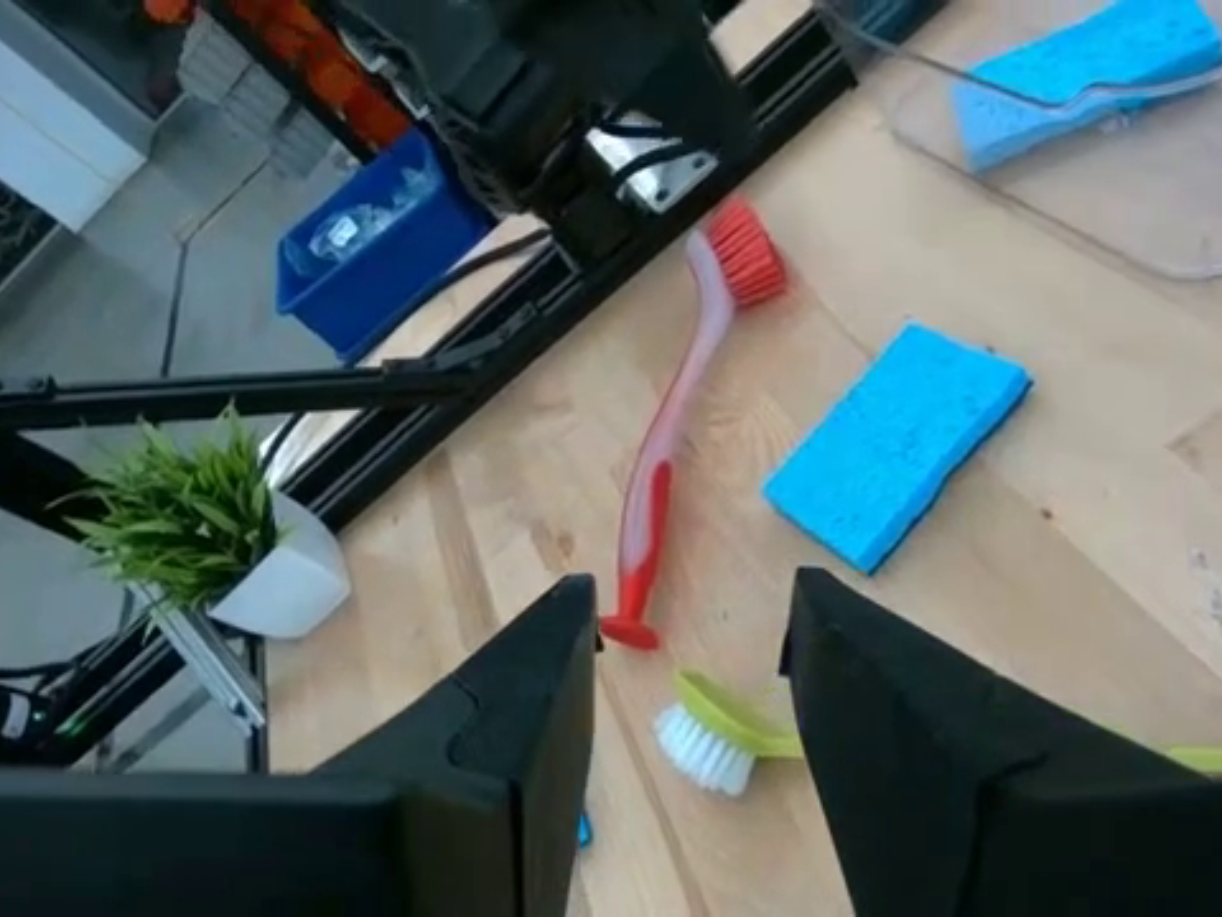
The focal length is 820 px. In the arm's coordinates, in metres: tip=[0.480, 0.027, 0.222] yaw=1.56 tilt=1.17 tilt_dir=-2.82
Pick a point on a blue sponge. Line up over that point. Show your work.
Blue sponge: at (851, 487)
Where the gripper would land: (1082, 903)
Error right in the picture ≈ -0.031 m
Error up in the picture ≈ 0.157 m
Picture right, in the arm's axes = (cos(yaw), sin(yaw)) = (cos(1.56), sin(1.56)) = (0.011, 1.000)
Picture up, in the arm's axes = (-sin(yaw), cos(yaw)) = (-1.000, 0.011)
Move = error right × picture right + error up × picture up = -0.031 × (0.011, 1.000) + 0.157 × (-1.000, 0.011) = (-0.157, -0.029) m
New position = tip + move = (0.480, 0.027) + (-0.157, -0.029) = (0.323, -0.002) m
Distance to move = √((-0.157)² + (-0.029)²) = 0.160 m
Lined up already (within 0.02 m)? 0.160 ≥ 0.02, so no
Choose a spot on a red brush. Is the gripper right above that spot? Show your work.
Red brush: at (739, 268)
Where the gripper would land: (1082, 903)
Error right in the picture ≈ -0.057 m
Error up in the picture ≈ 0.310 m
Picture right, in the arm's axes = (cos(yaw), sin(yaw)) = (cos(1.56), sin(1.56)) = (0.011, 1.000)
Picture up, in the arm's axes = (-sin(yaw), cos(yaw)) = (-1.000, 0.011)
Move = error right × picture right + error up × picture up = -0.057 × (0.011, 1.000) + 0.310 × (-1.000, 0.011) = (-0.311, -0.054) m
New position = tip + move = (0.480, 0.027) + (-0.311, -0.054) = (0.169, -0.027) m
Distance to move = √((-0.311)² + (-0.054)²) = 0.316 m
Lined up (within 0.02 m)? 0.316 ≥ 0.02, so no
